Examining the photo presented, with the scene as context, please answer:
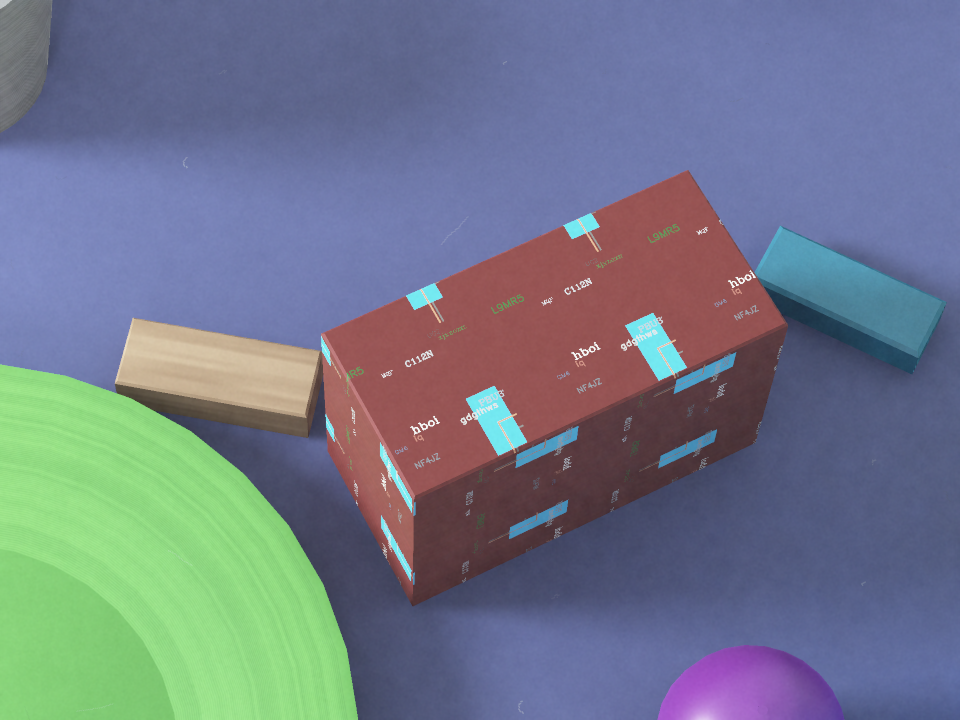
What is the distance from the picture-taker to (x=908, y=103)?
922mm

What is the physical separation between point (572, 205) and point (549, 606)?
145 millimetres

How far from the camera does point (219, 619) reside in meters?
0.817

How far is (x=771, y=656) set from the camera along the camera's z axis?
2.549ft

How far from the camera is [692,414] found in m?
0.811

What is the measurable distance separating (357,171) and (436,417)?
158 mm

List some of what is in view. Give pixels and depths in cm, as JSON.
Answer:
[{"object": "box", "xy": [549, 384], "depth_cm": 77.6}]

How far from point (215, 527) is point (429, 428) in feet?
0.305

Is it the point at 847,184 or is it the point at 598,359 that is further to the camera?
the point at 847,184

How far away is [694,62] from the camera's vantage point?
92.7 cm

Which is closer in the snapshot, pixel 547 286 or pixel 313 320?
pixel 547 286

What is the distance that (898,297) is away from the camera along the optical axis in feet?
2.856

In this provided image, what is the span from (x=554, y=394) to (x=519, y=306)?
3.0 cm

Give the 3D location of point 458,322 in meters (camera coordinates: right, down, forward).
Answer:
(-0.006, -0.011, 0.785)

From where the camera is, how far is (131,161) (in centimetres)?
90.3

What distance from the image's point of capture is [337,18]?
931mm

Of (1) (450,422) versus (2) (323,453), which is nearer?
(1) (450,422)

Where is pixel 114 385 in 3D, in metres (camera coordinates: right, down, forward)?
(-0.118, 0.008, 0.865)
